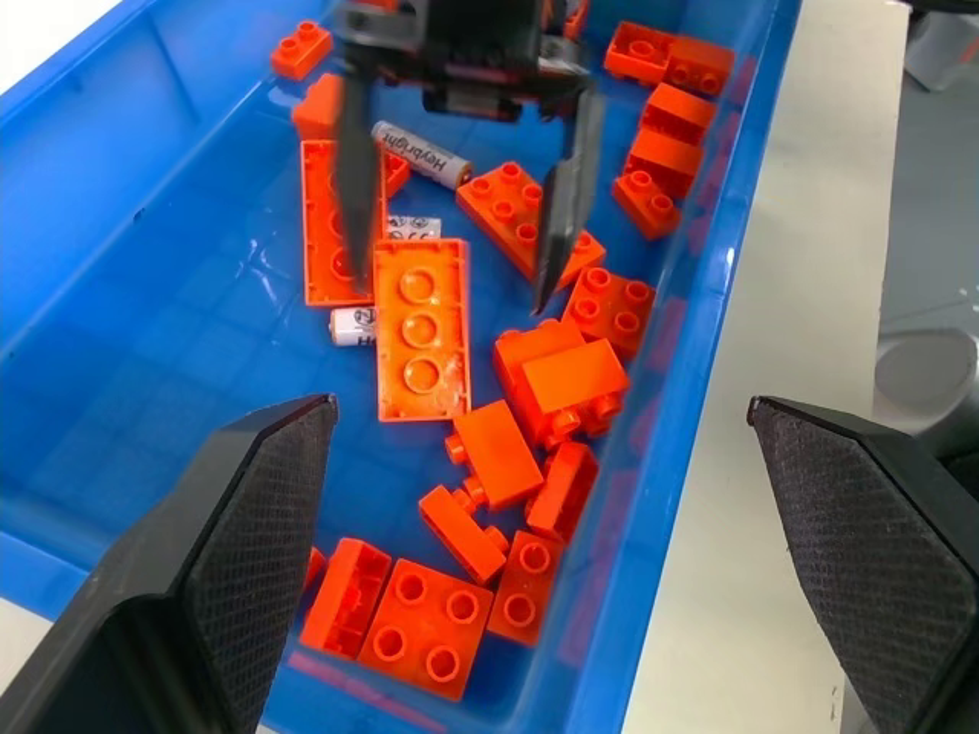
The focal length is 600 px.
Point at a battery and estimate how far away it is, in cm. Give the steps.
Pixel: (352, 324)
Opposite edges: (329, 326), (374, 326)
Size in pixels = 374 - 329 = 45 px
True size ≈ 1.5 cm
Distance from the camera = focal length · true size / size in pixels = 600 · 1.5 / 45 = 20.0 cm
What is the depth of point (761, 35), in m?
0.254
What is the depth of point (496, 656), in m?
0.173
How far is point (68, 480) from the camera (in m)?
0.189
